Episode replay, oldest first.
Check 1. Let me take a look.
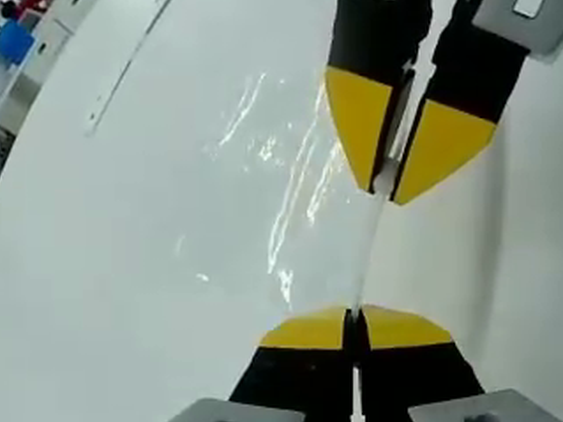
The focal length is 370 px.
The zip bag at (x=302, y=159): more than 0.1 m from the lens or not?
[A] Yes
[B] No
A
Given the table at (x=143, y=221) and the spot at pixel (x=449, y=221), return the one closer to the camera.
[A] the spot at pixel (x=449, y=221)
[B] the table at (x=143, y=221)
A
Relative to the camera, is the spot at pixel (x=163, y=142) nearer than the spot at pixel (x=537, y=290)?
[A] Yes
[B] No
B
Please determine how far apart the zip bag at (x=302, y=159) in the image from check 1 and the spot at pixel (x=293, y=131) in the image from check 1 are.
0.027 m.
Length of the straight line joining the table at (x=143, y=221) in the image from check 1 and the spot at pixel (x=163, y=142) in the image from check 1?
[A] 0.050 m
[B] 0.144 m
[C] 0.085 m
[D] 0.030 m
C
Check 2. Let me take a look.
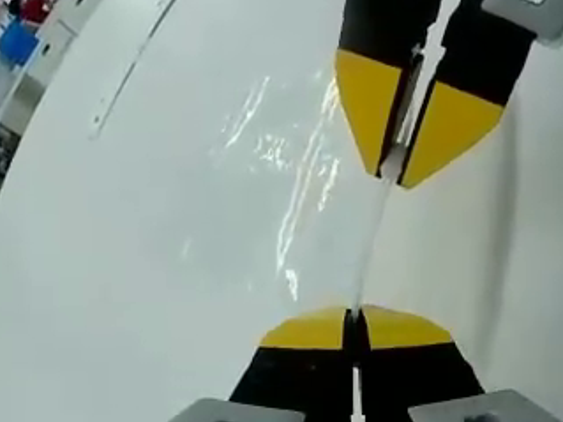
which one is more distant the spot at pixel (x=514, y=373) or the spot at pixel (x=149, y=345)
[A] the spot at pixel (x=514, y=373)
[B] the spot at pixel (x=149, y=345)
B
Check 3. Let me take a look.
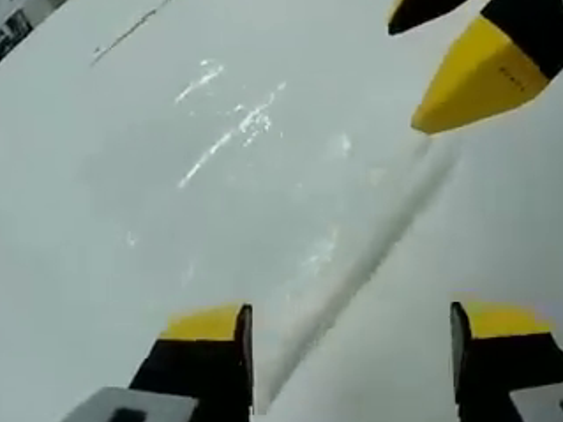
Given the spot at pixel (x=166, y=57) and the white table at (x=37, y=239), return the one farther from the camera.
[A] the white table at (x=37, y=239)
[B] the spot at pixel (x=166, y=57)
B
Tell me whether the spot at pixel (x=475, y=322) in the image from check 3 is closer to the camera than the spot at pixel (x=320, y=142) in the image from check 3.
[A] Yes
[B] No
A
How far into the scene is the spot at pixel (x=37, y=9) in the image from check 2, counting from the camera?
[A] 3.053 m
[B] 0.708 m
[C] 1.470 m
A
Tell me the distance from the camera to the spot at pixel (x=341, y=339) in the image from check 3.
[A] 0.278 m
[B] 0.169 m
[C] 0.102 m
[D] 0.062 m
B
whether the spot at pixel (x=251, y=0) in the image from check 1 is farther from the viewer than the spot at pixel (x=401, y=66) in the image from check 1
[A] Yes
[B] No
A
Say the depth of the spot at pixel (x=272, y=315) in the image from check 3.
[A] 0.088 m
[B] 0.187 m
B
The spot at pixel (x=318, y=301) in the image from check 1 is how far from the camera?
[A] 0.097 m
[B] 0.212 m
B
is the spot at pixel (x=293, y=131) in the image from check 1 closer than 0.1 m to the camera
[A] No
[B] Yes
A
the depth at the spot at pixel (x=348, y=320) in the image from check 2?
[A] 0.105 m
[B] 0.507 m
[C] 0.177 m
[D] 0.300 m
A
